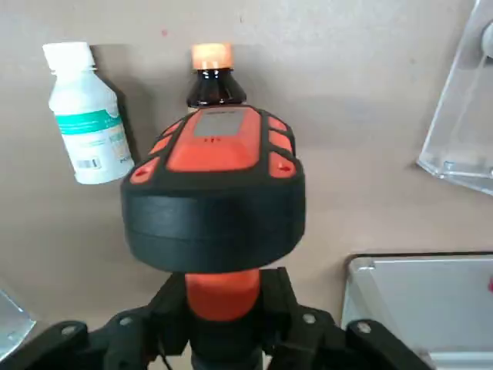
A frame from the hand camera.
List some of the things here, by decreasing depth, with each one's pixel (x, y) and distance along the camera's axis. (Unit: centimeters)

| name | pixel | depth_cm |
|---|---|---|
| clear plastic container | [457, 148] | 25.6 |
| gray tray | [441, 306] | 24.3 |
| white plastic bottle | [85, 109] | 20.6 |
| brown glass bottle | [215, 84] | 20.6 |

